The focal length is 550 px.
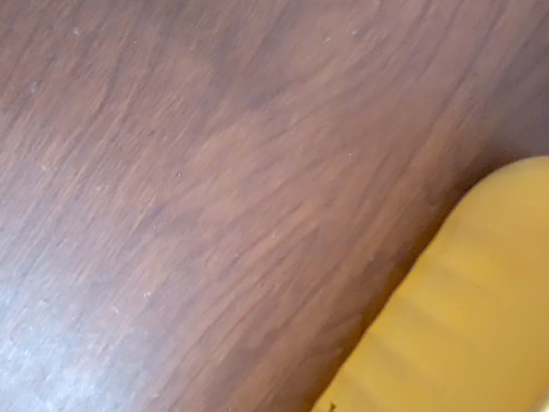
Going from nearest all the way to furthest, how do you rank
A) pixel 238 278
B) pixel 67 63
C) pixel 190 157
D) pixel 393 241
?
1. pixel 67 63
2. pixel 190 157
3. pixel 238 278
4. pixel 393 241

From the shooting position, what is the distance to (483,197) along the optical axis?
0.213 metres

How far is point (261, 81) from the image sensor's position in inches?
6.24

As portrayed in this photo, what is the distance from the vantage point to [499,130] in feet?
0.716

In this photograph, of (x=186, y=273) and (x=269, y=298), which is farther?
(x=269, y=298)

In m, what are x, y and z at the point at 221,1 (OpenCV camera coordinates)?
(-0.014, -0.051, 0.143)

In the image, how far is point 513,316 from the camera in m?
0.193

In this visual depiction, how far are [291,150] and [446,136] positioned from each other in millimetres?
61

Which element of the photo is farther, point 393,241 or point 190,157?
point 393,241

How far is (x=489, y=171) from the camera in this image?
0.731 feet

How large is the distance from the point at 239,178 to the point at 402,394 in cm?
8.7

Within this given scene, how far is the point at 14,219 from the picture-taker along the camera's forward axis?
0.433 ft

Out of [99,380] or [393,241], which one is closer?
[99,380]

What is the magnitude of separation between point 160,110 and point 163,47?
1.6cm

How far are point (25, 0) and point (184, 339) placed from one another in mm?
106

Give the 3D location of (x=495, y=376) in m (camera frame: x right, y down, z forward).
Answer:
(0.061, 0.046, 0.189)

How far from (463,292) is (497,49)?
2.98 inches

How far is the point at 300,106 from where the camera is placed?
0.554ft

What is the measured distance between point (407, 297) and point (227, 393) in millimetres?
70

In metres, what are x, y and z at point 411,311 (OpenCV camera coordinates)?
(0.043, 0.032, 0.209)

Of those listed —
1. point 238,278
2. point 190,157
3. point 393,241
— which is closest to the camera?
point 190,157

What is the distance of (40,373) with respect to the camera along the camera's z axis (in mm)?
152

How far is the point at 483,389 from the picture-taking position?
18.9cm
